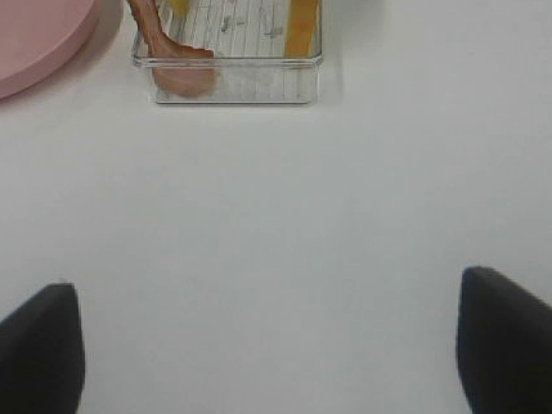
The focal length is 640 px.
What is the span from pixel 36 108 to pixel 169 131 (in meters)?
0.10

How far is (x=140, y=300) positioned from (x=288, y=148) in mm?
143

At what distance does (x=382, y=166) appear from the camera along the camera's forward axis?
42.9 cm

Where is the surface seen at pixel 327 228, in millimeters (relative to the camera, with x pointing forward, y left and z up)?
(403, -32, -13)

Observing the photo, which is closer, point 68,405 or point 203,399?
point 68,405

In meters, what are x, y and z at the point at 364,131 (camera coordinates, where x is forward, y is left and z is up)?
(0.447, -0.062, 0.053)

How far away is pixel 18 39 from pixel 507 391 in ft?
1.64

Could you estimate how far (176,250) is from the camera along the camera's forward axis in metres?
0.40

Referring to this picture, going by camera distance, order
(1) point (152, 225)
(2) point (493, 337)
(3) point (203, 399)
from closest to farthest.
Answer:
(2) point (493, 337) → (3) point (203, 399) → (1) point (152, 225)

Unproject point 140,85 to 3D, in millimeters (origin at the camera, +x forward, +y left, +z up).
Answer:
(483, 103, 93)

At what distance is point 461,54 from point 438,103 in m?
0.06

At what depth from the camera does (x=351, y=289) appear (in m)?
0.38

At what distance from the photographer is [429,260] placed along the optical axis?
1.273 ft

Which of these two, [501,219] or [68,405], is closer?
[68,405]

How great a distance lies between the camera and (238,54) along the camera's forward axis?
49.7cm

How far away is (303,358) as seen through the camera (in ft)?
1.17

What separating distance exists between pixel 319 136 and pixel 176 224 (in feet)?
0.38

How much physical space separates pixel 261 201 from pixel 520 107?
0.644 feet

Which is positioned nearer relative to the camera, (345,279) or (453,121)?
(345,279)

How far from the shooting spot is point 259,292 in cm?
38.0

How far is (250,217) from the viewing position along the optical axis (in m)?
0.41

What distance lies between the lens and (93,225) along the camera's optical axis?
0.41 m

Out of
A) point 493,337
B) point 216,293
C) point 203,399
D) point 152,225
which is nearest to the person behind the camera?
point 493,337
